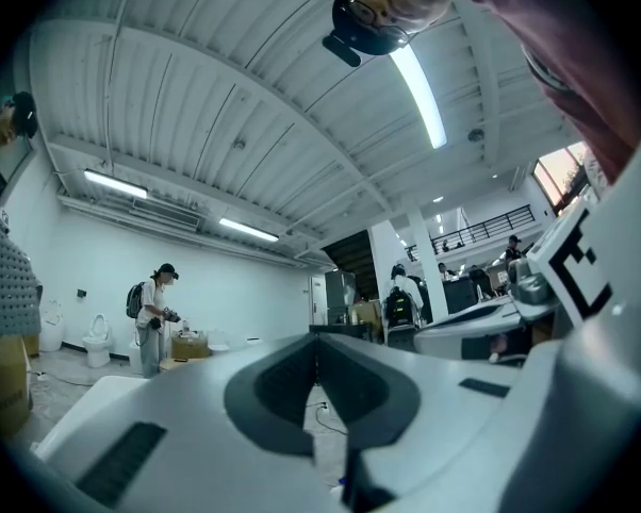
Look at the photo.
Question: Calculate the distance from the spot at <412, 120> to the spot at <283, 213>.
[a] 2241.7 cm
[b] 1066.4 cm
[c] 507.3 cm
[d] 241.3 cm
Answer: d

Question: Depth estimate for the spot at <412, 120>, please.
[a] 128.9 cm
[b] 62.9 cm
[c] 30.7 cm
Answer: a

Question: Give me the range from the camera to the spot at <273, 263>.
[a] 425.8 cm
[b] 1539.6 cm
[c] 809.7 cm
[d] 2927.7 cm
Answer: a

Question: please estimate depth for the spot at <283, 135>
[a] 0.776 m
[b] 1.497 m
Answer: b

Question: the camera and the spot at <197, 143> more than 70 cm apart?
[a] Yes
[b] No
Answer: a

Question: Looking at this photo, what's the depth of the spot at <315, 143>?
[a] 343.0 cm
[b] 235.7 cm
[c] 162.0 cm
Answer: c

